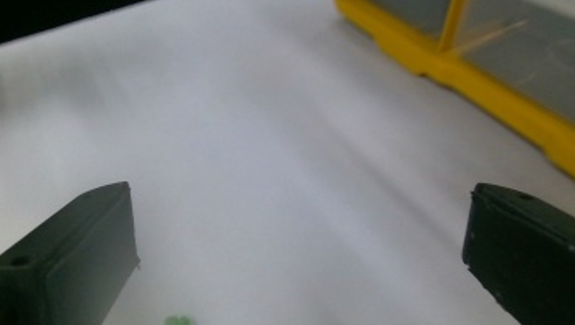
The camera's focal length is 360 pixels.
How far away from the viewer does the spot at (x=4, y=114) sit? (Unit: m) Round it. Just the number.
0.31
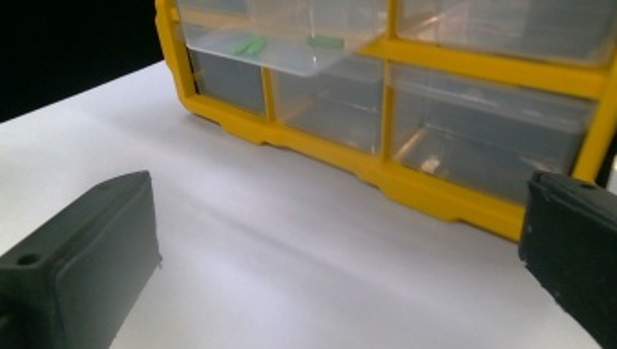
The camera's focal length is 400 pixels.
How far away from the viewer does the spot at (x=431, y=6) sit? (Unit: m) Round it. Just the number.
0.23
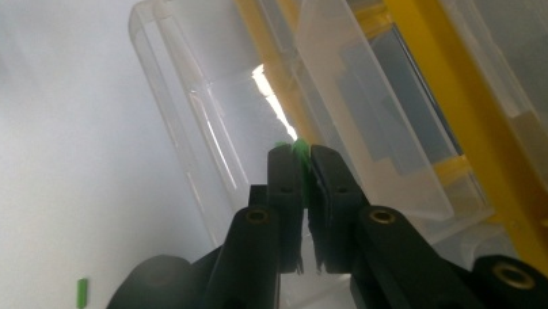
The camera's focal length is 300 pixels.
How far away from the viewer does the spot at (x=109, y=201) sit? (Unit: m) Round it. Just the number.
0.28
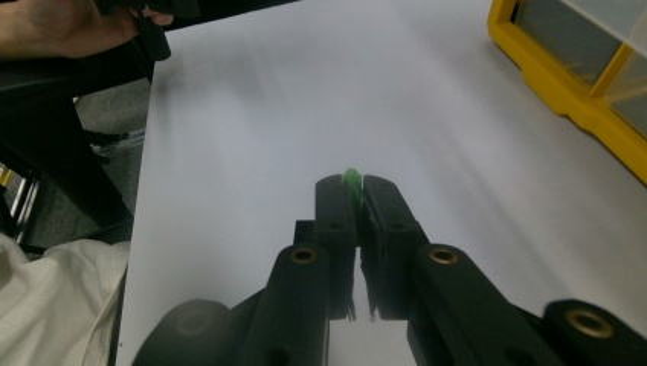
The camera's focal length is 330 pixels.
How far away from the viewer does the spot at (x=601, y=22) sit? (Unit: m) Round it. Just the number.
0.15
